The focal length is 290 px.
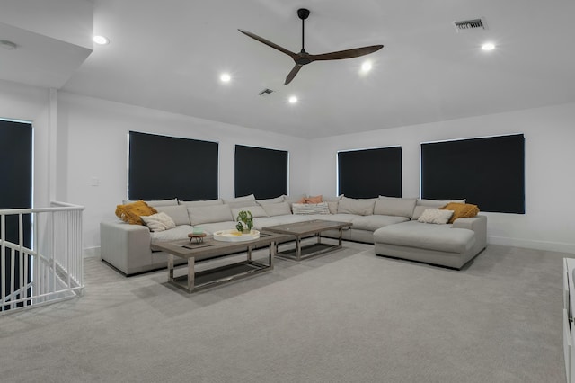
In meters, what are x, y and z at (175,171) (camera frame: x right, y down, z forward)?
(-2.13, -0.38, 5.57)

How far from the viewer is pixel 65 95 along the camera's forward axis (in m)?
4.33

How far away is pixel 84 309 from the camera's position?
2.62 m

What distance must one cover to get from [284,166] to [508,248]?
16.5 ft

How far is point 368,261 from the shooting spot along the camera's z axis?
4.37 metres

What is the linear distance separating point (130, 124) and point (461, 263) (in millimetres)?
5535

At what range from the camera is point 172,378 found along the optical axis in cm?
170

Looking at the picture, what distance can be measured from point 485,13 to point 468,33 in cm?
35

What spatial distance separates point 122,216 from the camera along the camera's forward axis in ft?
13.5

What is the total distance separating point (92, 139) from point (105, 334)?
350 centimetres

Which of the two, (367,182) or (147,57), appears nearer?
(147,57)

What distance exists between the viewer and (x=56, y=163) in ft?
13.7

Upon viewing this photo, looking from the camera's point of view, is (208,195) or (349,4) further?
(208,195)

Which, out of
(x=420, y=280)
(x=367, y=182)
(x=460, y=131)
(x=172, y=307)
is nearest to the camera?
(x=172, y=307)

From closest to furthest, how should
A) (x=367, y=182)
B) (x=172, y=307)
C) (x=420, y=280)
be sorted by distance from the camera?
(x=172, y=307), (x=420, y=280), (x=367, y=182)

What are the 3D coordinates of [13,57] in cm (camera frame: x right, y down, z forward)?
(-282, -138, 301)

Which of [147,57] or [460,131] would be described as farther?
[460,131]

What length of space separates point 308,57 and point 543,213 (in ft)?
16.5

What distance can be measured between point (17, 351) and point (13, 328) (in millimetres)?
458

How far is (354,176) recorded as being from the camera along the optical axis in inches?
297

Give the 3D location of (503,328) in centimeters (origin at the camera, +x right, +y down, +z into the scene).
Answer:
(170, 108, 230)

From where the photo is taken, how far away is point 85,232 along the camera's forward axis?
14.9ft

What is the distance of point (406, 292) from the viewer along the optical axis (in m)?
3.08
